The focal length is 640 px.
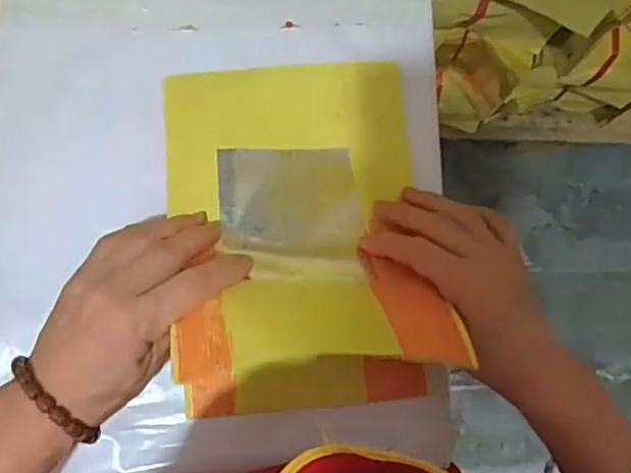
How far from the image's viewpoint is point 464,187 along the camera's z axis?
1372 mm

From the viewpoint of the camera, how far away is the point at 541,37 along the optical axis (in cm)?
91.9

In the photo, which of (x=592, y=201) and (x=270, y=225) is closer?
(x=270, y=225)

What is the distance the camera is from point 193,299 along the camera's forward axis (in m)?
0.33

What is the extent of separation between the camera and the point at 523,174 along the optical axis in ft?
4.61

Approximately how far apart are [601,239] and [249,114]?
1.15m

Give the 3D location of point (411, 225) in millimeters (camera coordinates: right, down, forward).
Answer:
(58, -6, 386)

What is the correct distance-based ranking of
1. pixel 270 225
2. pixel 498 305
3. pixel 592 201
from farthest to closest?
pixel 592 201, pixel 270 225, pixel 498 305

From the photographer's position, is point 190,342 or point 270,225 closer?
point 190,342

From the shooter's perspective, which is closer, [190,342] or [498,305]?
[190,342]

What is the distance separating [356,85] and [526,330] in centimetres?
19.5

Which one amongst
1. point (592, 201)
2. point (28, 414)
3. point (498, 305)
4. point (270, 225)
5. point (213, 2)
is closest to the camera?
point (28, 414)

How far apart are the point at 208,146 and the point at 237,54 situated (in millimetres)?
77

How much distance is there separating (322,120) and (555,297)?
109.0cm

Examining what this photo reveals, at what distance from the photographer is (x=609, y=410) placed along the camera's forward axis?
13.98 inches

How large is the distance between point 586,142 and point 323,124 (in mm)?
1096

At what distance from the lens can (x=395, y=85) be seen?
44.0 cm

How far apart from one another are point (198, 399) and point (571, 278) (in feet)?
3.78

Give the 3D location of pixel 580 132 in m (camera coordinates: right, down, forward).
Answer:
(0.554, -0.219, 1.349)

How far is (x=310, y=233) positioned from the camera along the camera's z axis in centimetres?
40.0

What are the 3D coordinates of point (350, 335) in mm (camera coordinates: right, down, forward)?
(18, 51, 328)

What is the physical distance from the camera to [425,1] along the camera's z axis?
46.2 cm

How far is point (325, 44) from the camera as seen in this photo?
0.45 meters
